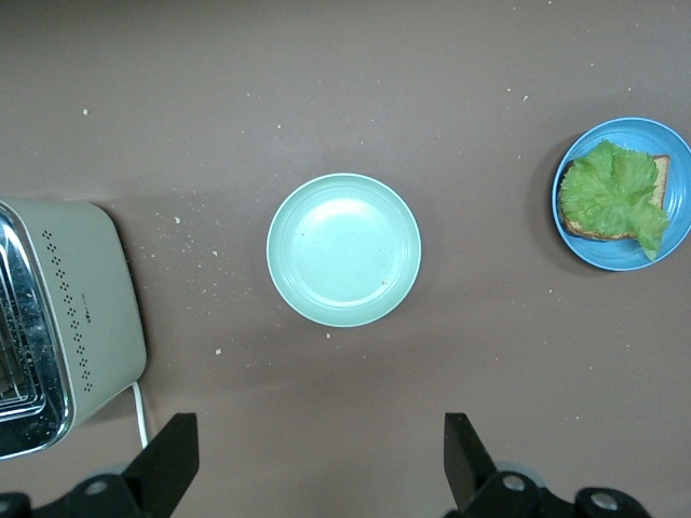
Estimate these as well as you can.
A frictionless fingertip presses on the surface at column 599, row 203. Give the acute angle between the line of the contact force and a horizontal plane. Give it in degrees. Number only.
86
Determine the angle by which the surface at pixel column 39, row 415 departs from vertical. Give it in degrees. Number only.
85
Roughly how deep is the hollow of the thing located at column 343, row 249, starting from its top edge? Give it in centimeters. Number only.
1.6
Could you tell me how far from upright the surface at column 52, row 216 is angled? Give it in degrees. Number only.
1
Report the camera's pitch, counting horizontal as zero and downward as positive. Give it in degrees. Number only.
85
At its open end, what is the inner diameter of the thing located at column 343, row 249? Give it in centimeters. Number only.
18.6
